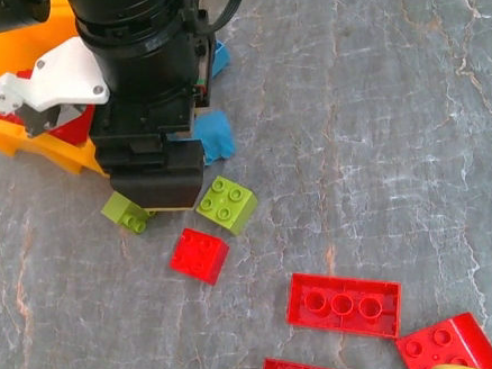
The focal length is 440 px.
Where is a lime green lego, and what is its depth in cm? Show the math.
Location: (229, 203)
Edges: (208, 192), (249, 217)
Size in pixels = sqrt((249 - 208)**2 + (217 - 192)**2) = 48 px
Actual size ~ 3.5 cm
Depth = focal length * actual size / size in pixels = 440 * 3.5 / 48 = 32.1 cm
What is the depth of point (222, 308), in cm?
31.5
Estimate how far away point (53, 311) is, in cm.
36.9
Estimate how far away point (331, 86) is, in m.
0.341
